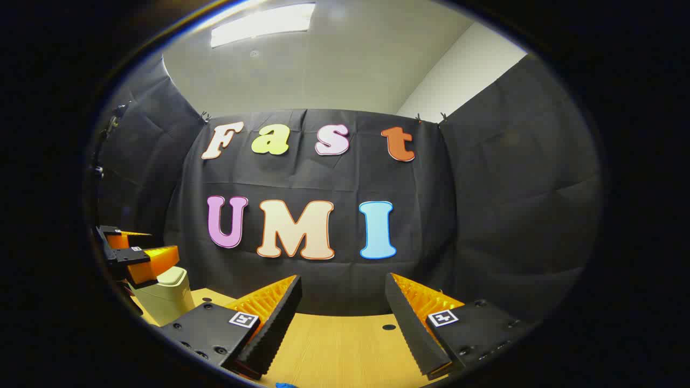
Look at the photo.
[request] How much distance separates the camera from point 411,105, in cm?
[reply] Point 411,105 sits about 179.3 centimetres away.
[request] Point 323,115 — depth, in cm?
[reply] It's 100.5 centimetres away.
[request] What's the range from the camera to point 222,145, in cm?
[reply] It's 88.8 centimetres away.
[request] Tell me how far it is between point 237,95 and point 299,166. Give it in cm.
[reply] About 225.6 centimetres, straight-line.
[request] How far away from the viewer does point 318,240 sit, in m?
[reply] About 0.762 metres from the camera.
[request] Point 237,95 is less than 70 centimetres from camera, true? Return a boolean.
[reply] false
